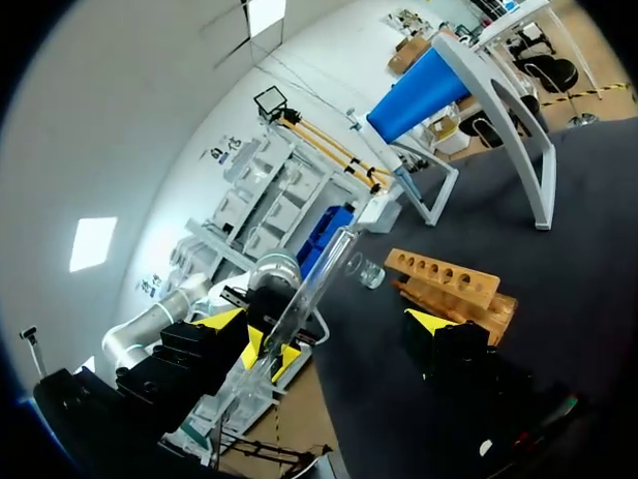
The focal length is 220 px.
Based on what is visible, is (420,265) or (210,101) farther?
(210,101)

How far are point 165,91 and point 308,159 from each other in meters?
1.663

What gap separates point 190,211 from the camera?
2.249 m

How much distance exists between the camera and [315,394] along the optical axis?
64.20 inches

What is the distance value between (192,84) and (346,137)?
1896 mm

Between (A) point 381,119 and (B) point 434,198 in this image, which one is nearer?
(A) point 381,119

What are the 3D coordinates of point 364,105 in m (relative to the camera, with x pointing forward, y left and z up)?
(2.457, -0.592, 1.783)

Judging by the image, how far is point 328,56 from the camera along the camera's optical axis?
2.307 meters

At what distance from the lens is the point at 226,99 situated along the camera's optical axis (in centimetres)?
217.1

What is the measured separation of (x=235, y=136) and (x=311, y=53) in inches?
65.84

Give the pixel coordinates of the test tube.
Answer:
[322,267]

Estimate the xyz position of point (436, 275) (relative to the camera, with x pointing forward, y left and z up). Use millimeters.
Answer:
(251, -152, -48)

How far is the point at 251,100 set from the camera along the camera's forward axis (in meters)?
2.224

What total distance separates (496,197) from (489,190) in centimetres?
3.1

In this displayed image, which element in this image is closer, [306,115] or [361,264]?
[361,264]

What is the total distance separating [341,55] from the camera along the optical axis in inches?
91.72

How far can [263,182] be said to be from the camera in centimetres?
183.6

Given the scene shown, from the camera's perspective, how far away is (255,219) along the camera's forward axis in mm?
2257
